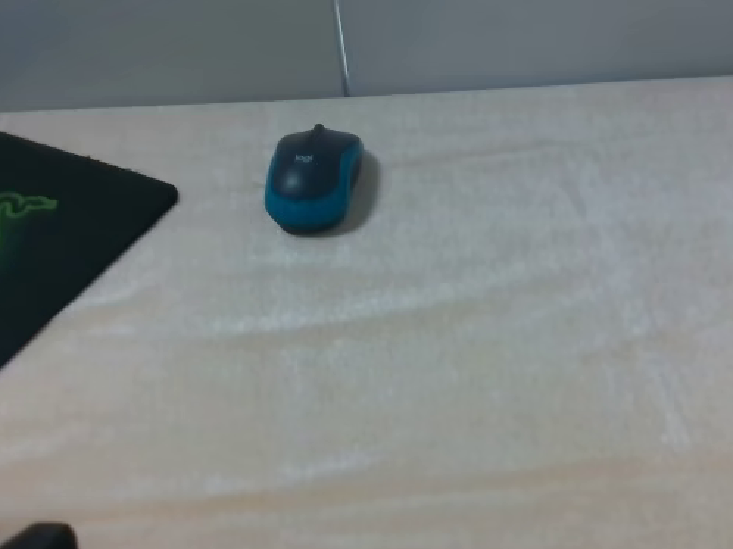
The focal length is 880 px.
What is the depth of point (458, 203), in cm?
57.4
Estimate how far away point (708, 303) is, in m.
0.494
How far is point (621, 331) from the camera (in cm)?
48.6
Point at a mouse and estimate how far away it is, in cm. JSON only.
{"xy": [318, 162], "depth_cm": 55.2}
